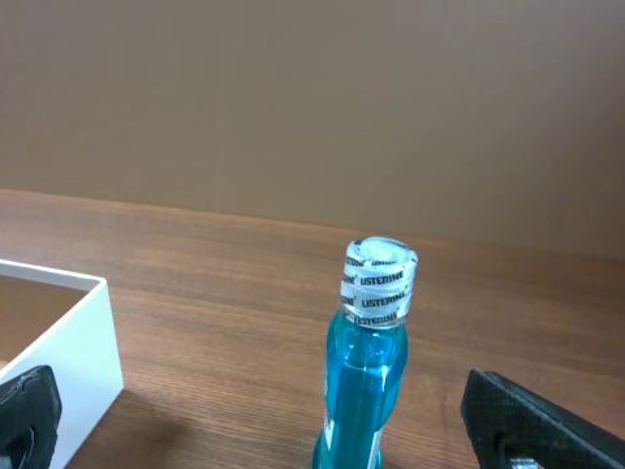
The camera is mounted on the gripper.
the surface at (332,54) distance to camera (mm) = 523
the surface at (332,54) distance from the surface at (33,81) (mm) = 442
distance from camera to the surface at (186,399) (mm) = 319
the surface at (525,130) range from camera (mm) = 538
